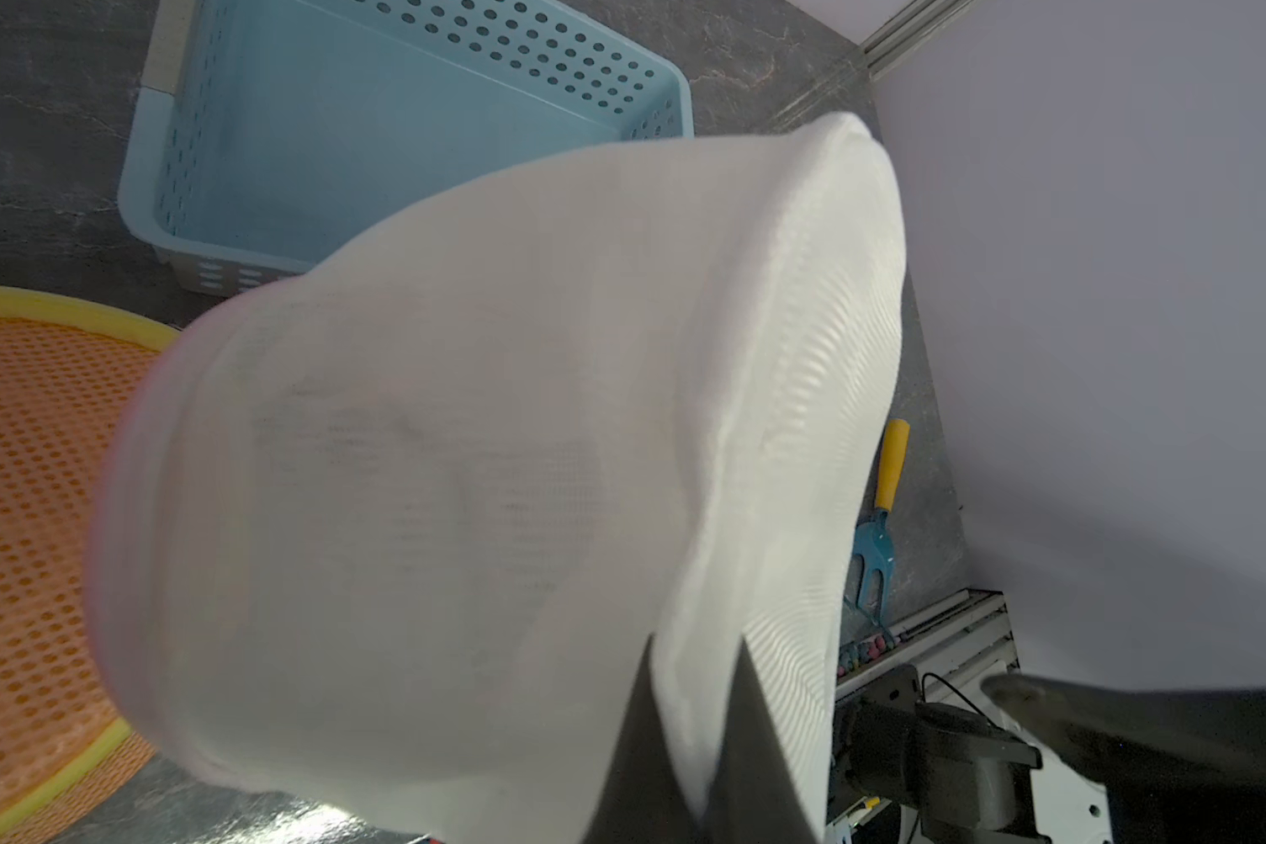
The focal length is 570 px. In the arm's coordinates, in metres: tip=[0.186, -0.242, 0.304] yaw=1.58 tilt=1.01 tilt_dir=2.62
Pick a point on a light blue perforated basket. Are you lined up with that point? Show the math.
Light blue perforated basket: at (362, 70)
Going straight down, the gripper lands at: (351, 593)
Error right in the image ≈ -0.047 m
Error up in the image ≈ 0.300 m
Image right, in the arm's axes = (cos(yaw), sin(yaw)) = (cos(1.58), sin(1.58)) = (-0.009, 1.000)
Image up, in the arm's axes = (-sin(yaw), cos(yaw)) = (-1.000, -0.009)
Move = error right × image right + error up × image up = -0.047 × (-0.009, 1.000) + 0.300 × (-1.000, -0.009) = (-0.300, -0.050) m
New position = tip + move = (0.186, -0.242) + (-0.300, -0.050) = (-0.114, -0.292) m
Distance to move = √((-0.300)² + (-0.050)²) = 0.304 m
Lined up (within 0.02 m)? 0.304 ≥ 0.02, so no
